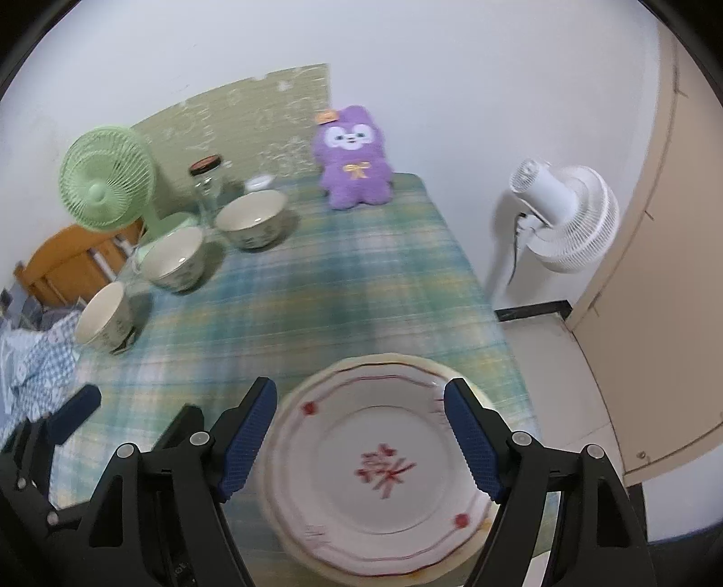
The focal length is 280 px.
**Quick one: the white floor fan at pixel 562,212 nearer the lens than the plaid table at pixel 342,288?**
nope

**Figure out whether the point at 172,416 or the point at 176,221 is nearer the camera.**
From the camera's viewpoint, the closer of the point at 176,221 and the point at 172,416 is the point at 172,416.

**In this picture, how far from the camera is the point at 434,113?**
The scene depth at the point at 434,113 is 48.2 cm.

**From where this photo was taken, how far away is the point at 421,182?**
The point at 421,182 appears at a camera distance of 55.8 cm.

